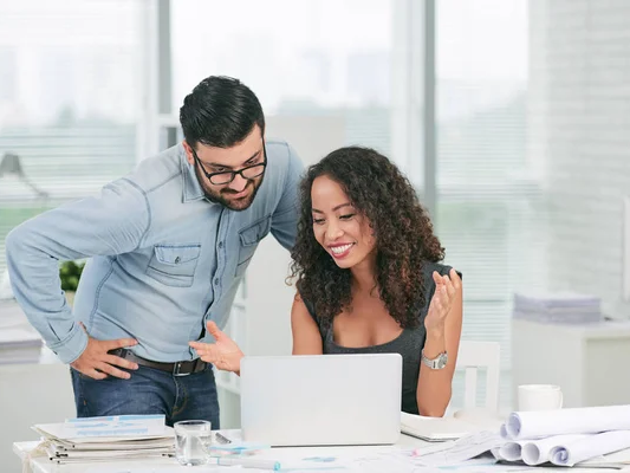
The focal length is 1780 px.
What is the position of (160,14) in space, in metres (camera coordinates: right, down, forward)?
(-0.73, -1.05, 8.47)

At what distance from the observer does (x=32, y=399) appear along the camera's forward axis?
5.99 metres

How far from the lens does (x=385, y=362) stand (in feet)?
11.6

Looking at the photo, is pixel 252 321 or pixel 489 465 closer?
pixel 489 465

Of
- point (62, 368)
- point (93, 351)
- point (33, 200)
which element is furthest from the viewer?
point (33, 200)

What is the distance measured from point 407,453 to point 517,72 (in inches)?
225

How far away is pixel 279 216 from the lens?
4.52m

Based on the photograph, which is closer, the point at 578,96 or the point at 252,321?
the point at 252,321

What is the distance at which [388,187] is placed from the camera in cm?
428

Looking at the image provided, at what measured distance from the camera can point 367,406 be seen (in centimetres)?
356

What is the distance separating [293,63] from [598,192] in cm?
161

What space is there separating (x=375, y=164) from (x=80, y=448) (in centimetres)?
118

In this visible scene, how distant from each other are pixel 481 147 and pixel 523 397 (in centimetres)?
535

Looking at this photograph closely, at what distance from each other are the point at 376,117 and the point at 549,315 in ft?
7.96

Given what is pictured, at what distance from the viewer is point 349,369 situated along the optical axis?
11.6ft

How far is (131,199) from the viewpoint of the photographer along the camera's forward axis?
4021mm

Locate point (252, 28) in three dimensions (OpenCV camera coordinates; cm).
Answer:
(-30, -100, 862)

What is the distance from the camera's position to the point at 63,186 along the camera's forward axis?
8.41 m

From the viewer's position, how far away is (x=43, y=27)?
8.29m

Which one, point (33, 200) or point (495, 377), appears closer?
point (495, 377)

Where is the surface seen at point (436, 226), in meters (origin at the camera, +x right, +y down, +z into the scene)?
(0.61, -0.05, 9.00)

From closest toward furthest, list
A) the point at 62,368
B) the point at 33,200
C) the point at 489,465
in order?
the point at 489,465
the point at 62,368
the point at 33,200

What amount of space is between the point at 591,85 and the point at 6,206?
9.44 feet
